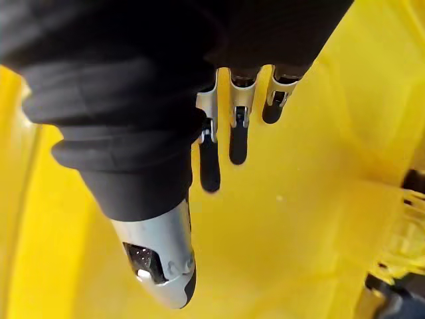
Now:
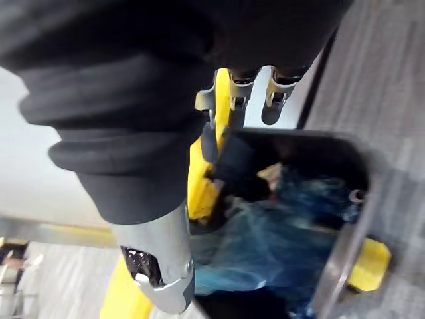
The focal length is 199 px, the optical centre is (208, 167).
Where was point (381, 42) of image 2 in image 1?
out of view
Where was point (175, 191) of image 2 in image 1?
on the gripper
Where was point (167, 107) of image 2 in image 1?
on the gripper
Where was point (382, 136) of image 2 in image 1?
out of view
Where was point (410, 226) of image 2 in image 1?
out of view
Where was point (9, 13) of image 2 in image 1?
on the gripper
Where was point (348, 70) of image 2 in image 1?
out of view
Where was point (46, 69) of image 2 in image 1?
on the gripper
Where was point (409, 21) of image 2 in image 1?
out of view
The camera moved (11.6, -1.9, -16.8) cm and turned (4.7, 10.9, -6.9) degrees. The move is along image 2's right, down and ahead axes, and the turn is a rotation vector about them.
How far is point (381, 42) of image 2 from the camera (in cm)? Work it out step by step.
Match in image 1: out of view, so can't triangulate
Depth ≈ 63.8 cm
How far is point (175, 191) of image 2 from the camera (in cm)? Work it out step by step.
Match in image 1: it moves with the camera, so can't triangulate
Depth ≈ 6.1 cm
